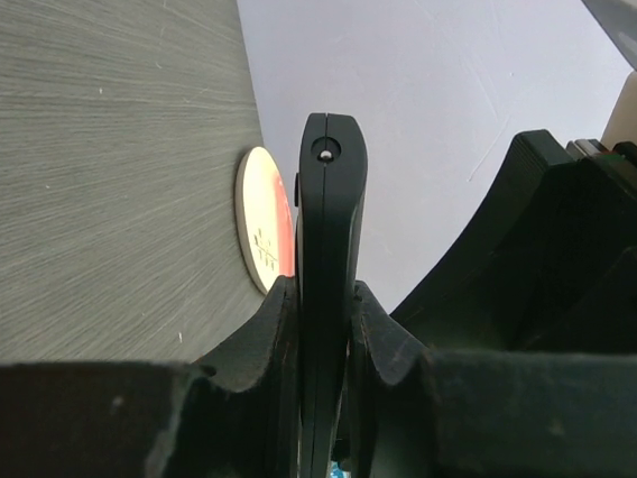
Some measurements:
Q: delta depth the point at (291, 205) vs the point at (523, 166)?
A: roughly 59.9 cm
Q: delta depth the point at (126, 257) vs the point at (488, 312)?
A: roughly 14.4 cm
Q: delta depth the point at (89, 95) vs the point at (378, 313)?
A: roughly 18.2 cm
